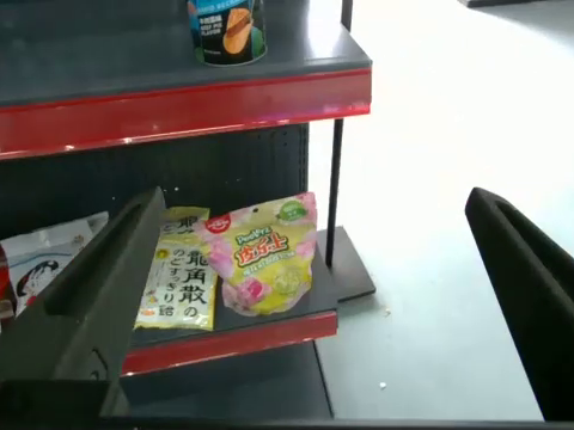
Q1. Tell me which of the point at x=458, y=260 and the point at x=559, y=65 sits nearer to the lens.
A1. point at x=458, y=260

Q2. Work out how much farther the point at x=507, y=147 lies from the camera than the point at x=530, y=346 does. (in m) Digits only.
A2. 1.69

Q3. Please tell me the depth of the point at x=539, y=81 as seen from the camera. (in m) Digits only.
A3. 2.16

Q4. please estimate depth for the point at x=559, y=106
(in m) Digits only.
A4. 1.99

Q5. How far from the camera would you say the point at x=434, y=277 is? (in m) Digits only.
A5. 1.30

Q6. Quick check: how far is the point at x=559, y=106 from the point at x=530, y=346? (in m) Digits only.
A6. 2.38

